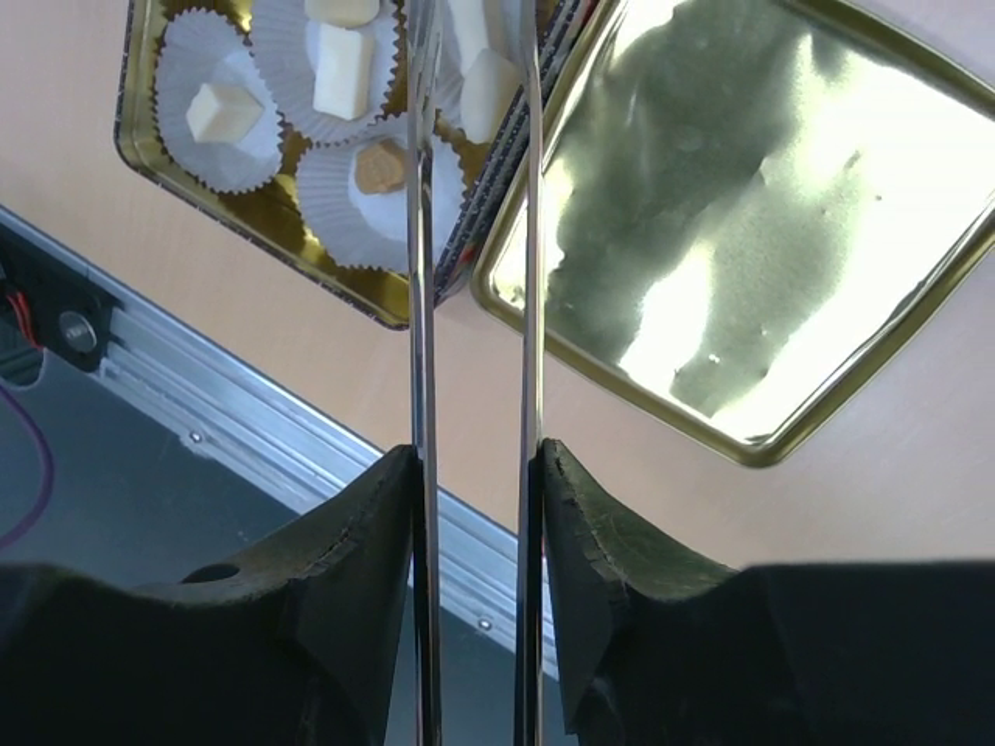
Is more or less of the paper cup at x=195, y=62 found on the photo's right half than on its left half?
less
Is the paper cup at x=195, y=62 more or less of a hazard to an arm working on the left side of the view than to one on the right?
more
